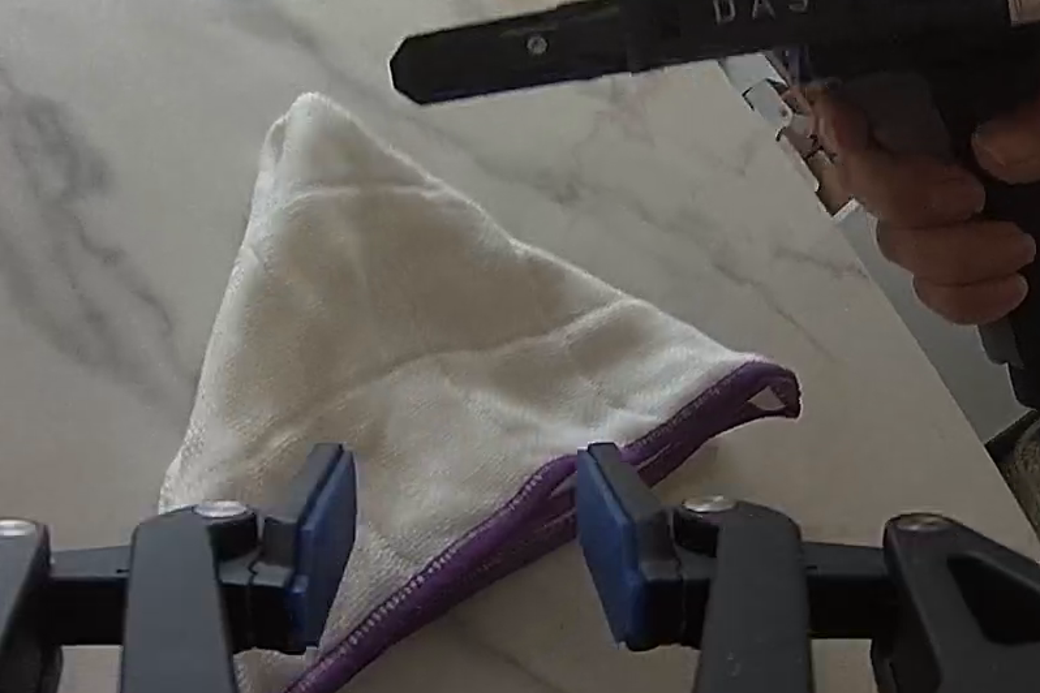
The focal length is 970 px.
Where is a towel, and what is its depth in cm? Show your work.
Location: (417, 341)
Edge pixels: (268, 131), (533, 562)
Size in pixels = sqrt((533 - 268)^2 + (562 - 131)^2) = 506 px
Real size ≈ 13.2 cm
Depth = focal length * real size / size in pixels = 970 * 13.2 / 506 = 25.3 cm
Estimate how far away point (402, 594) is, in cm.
19.1
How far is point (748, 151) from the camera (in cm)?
53.2
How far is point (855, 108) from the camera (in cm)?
23.3
